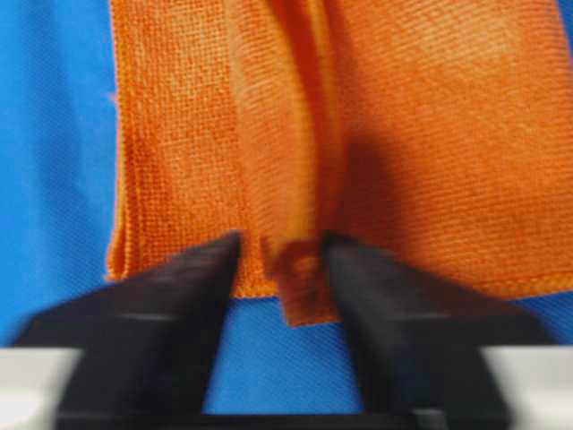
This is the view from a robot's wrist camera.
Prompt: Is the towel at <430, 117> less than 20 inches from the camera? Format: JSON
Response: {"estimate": true}

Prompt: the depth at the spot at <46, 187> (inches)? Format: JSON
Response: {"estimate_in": 7.8}

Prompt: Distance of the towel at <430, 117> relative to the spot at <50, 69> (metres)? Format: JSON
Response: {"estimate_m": 0.130}

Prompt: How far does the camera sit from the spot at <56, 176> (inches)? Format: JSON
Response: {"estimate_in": 7.8}

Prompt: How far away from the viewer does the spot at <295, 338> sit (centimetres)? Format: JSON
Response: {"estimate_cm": 18.1}

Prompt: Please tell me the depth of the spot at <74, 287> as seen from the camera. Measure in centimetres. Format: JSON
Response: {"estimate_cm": 19.2}

